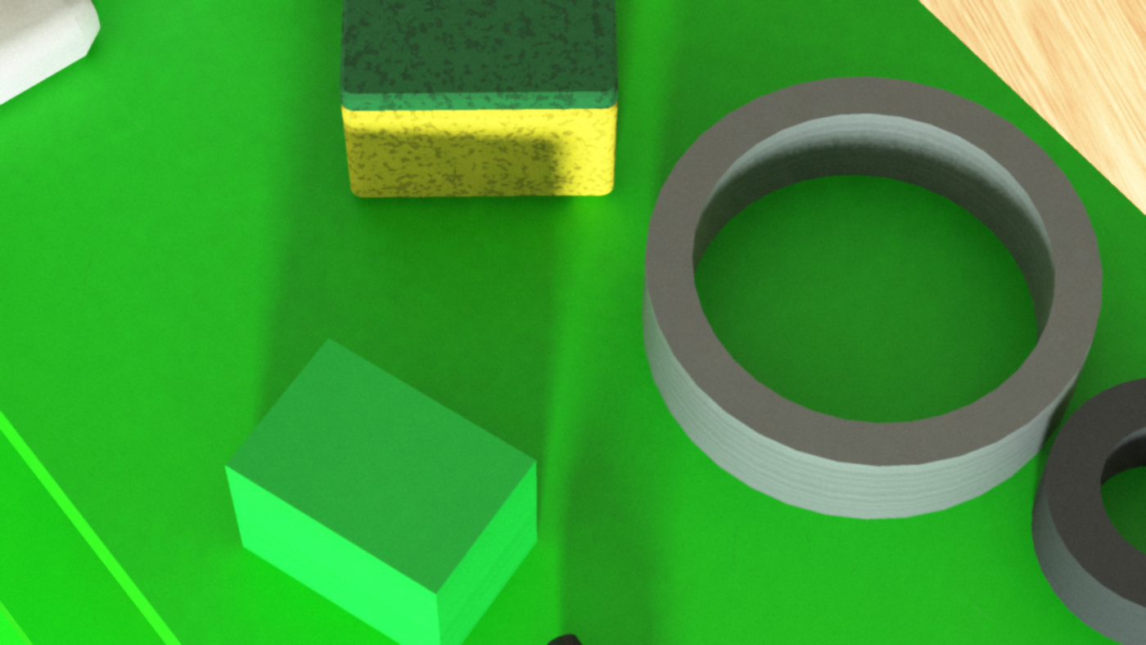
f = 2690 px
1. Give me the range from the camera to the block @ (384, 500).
It's about 52.1cm away.
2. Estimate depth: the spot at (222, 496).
The spot at (222, 496) sits about 56.1cm away.
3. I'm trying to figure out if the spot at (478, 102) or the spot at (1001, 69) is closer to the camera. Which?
The spot at (478, 102) is closest.
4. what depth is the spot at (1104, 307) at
58.6cm.
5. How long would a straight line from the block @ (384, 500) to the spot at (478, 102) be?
9.4cm
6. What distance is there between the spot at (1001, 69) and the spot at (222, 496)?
~97.4cm
